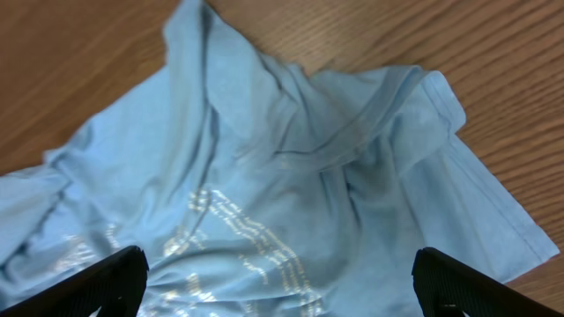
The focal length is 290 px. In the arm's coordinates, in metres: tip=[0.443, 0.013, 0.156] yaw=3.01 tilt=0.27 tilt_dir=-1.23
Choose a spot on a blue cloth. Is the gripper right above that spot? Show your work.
Blue cloth: at (280, 179)
Where the gripper would land: (303, 163)
Offset right in the picture ~ -0.020 m
Offset up in the picture ~ -0.015 m
Picture right, in the arm's axes = (cos(yaw), sin(yaw)) = (cos(3.01), sin(3.01)) = (-0.991, 0.131)
Picture up, in the arm's axes = (-sin(yaw), cos(yaw)) = (-0.131, -0.991)
Move = offset right * picture right + offset up * picture up = -0.020 * (-0.991, 0.131) + (-0.015) * (-0.131, -0.991) = (0.022, 0.012) m
Target = tip + move = (0.443, 0.013) + (0.022, 0.012) = (0.465, 0.025) m
Length of the move = sqrt(0.022**2 + 0.012**2) = 0.025 m
Lined up (within 0.02 m)? 0.025 >= 0.02, so no
